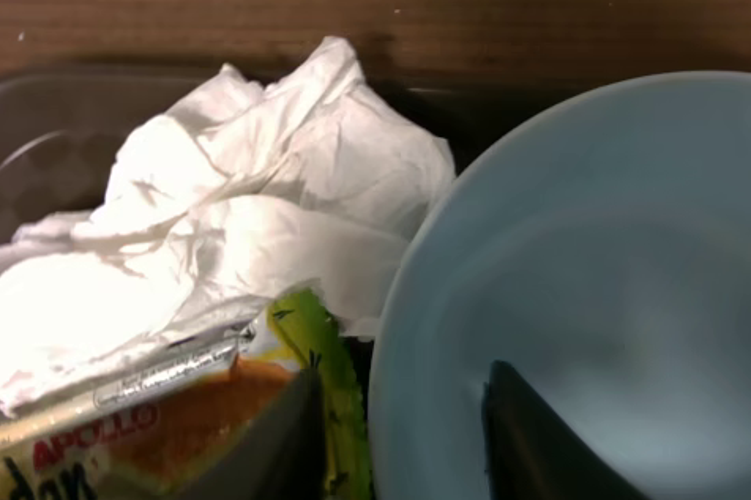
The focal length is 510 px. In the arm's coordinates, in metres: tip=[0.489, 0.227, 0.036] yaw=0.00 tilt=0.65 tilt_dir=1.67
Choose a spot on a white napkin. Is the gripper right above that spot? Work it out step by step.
White napkin: at (280, 182)
Spot straight below the gripper: (395, 409)
Offset right in the picture ≈ -0.026 m
Offset up in the picture ≈ 0.046 m
Picture right, in the arm's axes = (cos(yaw), sin(yaw)) = (cos(0.00), sin(0.00)) = (1.000, 0.000)
Picture up, in the arm's axes = (-sin(yaw), cos(yaw)) = (0.000, 1.000)
Move = offset right × picture right + offset up × picture up = -0.026 × (1.000, 0.000) + 0.046 × (0.000, 1.000) = (-0.026, 0.046) m
New position = tip + move = (0.489, 0.227) + (-0.026, 0.046) = (0.463, 0.273) m
Length of the move = √((-0.026)² + 0.046²) = 0.053 m
Lined up (within 0.02 m)? 0.053 ≥ 0.02, so no
